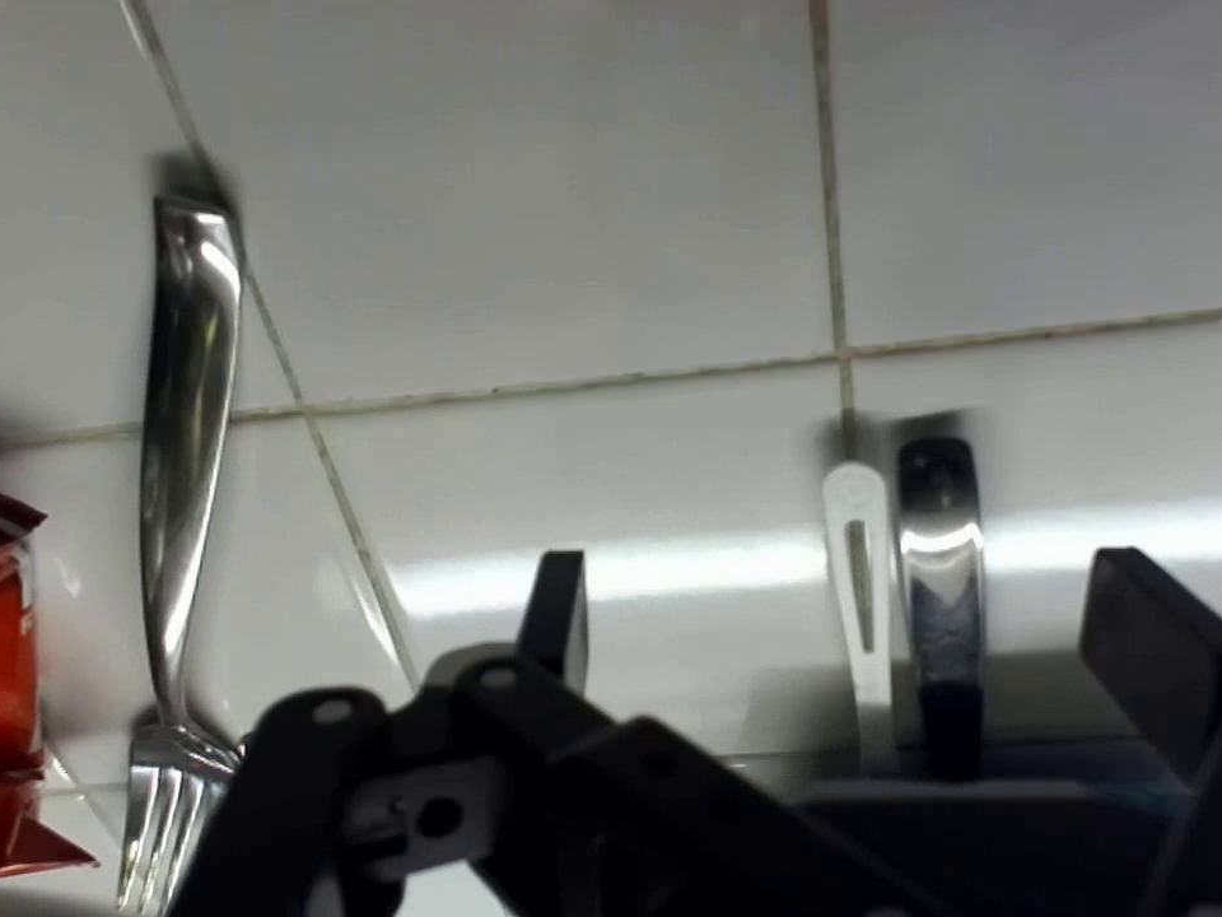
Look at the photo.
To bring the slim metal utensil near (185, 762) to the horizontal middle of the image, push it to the right.
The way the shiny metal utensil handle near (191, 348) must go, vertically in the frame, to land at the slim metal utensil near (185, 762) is down.
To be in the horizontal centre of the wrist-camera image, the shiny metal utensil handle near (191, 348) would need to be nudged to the right.
